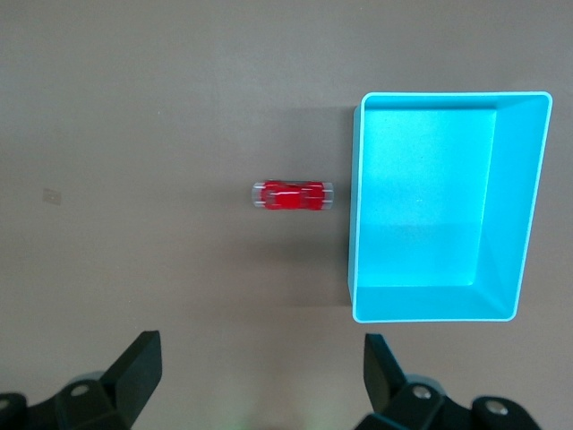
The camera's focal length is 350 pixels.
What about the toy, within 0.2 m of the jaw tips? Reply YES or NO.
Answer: NO
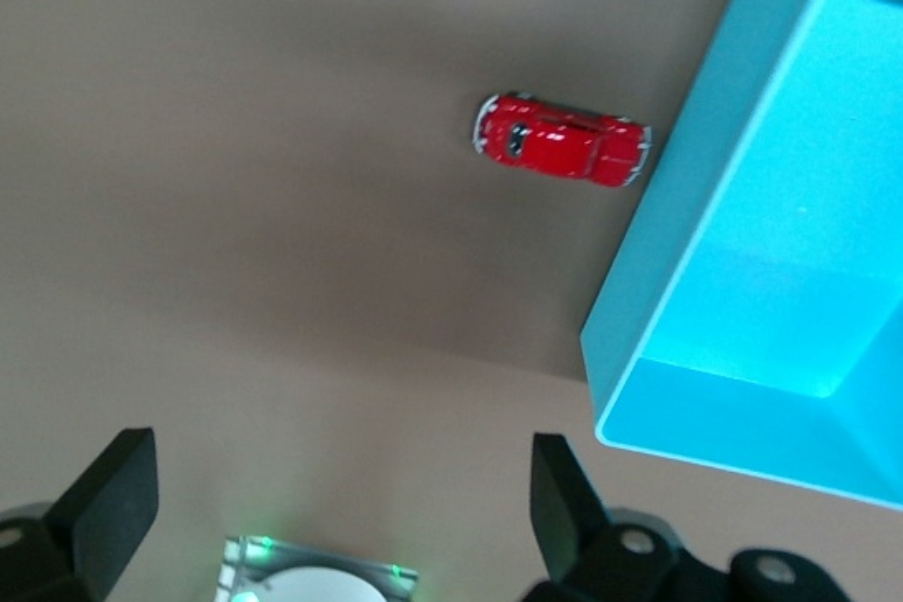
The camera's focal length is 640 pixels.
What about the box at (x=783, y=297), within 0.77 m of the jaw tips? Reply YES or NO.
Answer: YES
